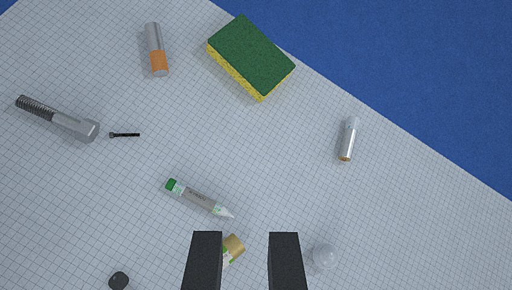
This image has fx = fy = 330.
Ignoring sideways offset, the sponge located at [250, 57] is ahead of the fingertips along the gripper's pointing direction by 35.5 centimetres.
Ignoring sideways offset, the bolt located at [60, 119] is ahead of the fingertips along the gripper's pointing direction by 25.1 centimetres.
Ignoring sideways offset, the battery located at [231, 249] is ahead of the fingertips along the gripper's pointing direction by 18.2 centimetres.
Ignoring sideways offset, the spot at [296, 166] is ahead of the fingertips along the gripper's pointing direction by 29.0 centimetres.
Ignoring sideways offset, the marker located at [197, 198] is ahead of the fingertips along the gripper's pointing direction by 22.4 centimetres.
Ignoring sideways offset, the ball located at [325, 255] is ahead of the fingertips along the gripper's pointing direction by 19.3 centimetres.
